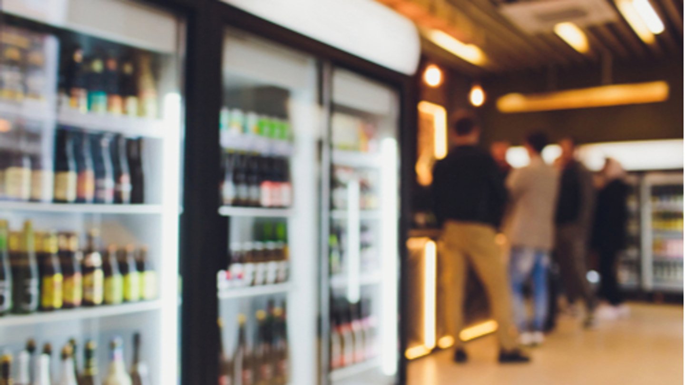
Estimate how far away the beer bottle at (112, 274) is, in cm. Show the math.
Edges: (113, 245), (113, 304)
True size ≈ 21.9 cm
Apparent size = 304 - 245 = 59 px
Focal length ≈ 600 px
Distance = focal length · true size / apparent size = 600 · 21.9 / 59 = 222.7 cm
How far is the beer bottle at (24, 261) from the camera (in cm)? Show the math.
Edges: (25, 220), (27, 313)
True size ≈ 32.2 cm
Apparent size = √((27 - 25)² + (313 - 220)²) = 93 px
Distance = focal length · true size / apparent size = 600 · 32.2 / 93 = 207.7 cm
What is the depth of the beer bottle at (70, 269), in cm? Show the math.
Edges: (69, 232), (73, 307)
True size ≈ 27.8 cm
Apparent size = √((73 - 69)² + (307 - 232)²) = 75 px
Distance = focal length · true size / apparent size = 600 · 27.8 / 75 = 222.4 cm
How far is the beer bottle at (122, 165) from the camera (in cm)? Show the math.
Edges: (119, 134), (123, 203)
True size ≈ 27.5 cm
Apparent size = √((123 - 119)² + (203 - 134)²) = 69 px
Distance = focal length · true size / apparent size = 600 · 27.5 / 69 = 239.1 cm
